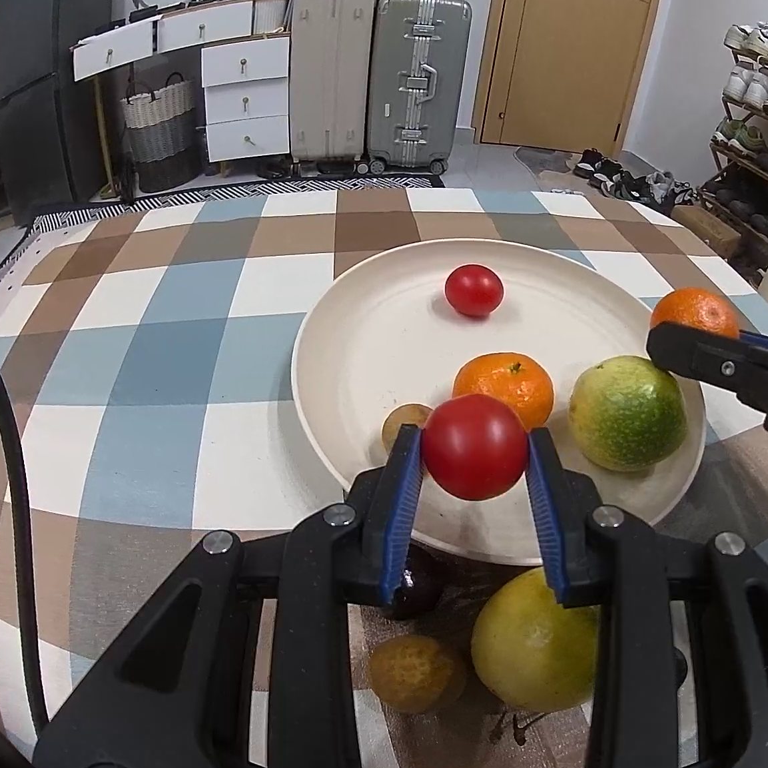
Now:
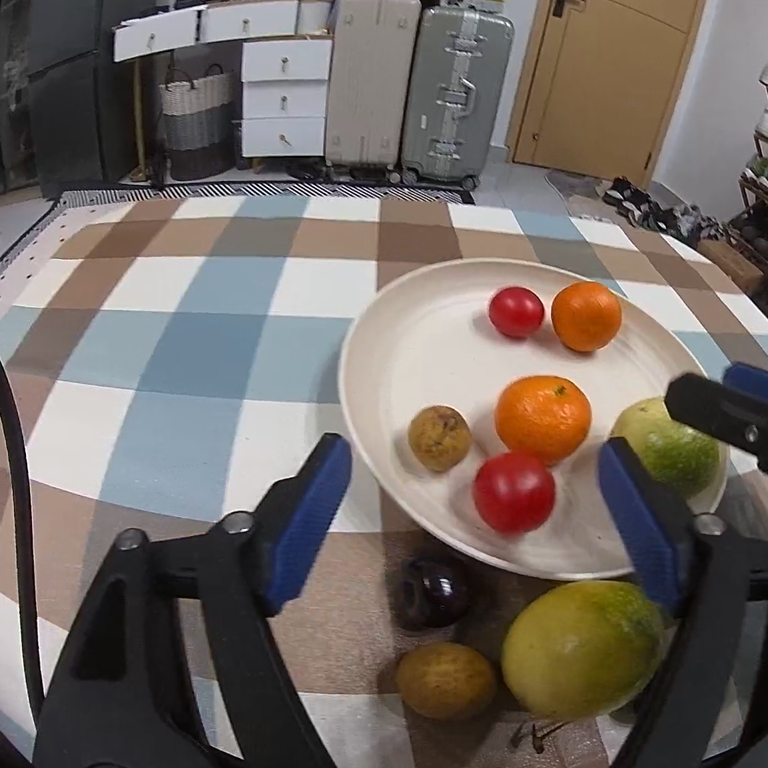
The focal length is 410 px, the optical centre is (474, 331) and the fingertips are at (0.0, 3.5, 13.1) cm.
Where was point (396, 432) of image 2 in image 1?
[357, 424]
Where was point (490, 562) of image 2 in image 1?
[449, 550]
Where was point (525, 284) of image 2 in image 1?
[482, 261]
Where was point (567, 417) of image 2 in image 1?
[524, 394]
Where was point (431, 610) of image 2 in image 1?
[397, 603]
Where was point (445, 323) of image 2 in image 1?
[402, 308]
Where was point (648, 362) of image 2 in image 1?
[616, 331]
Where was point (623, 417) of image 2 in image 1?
[584, 390]
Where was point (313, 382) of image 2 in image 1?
[274, 380]
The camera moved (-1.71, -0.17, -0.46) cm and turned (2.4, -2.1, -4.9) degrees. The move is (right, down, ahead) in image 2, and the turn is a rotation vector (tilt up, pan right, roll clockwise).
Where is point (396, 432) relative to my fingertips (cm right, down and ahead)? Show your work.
In image 1: (357, 424)
Lens distortion: too large to triangulate
Depth: about 20.3 cm
Right of the camera: about -4.0 cm
Down from the camera: about 5.2 cm
Offset = (right, down, depth) - fingertips = (-4.0, 5.2, 20.3) - (0.0, 3.5, 13.1) = (-4.0, 1.7, 7.2) cm
Is that point where the fingertips would close? no
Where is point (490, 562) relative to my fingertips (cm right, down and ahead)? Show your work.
In image 1: (449, 550)
Lens distortion: too large to triangulate
Depth: about 13.5 cm
Right of the camera: about 0.6 cm
Down from the camera: about 8.6 cm
Offset = (right, down, depth) - fingertips = (0.6, 8.6, 13.5) - (0.0, 3.5, 13.1) = (0.6, 5.1, 0.4) cm
Is that point where the fingertips would close? no
